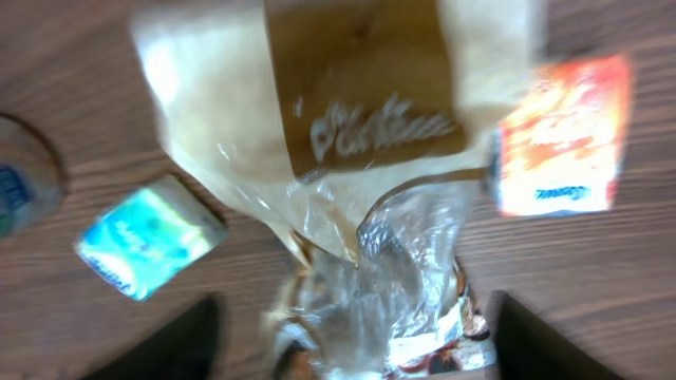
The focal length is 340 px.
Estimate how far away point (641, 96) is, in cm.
17.1
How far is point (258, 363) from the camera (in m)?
0.277
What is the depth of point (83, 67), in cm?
18.3
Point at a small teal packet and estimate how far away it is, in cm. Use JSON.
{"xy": [161, 230], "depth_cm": 19.1}
